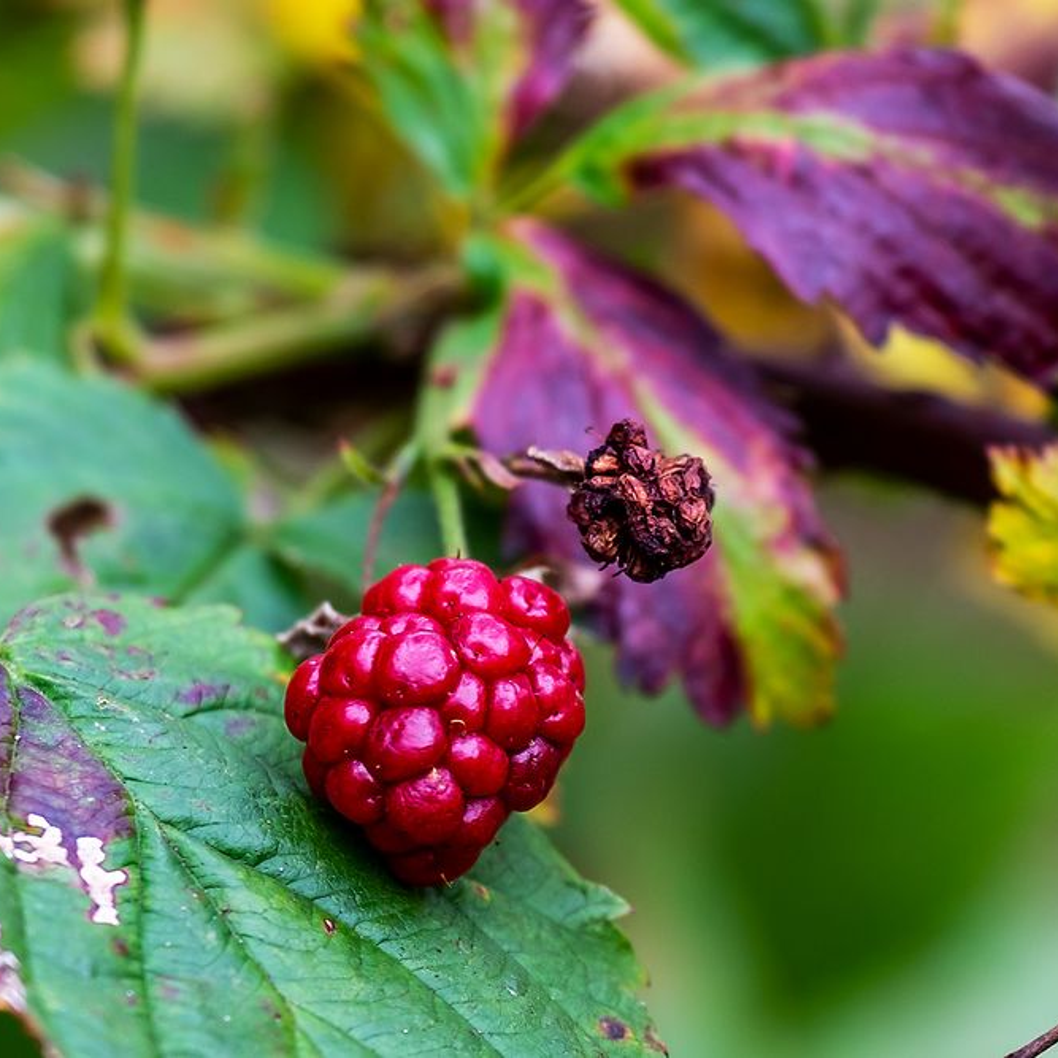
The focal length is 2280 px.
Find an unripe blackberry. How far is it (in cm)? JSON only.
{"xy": [440, 711], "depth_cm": 11.6}
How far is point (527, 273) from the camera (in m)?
0.15
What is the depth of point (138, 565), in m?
0.15
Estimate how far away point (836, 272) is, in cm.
14.6
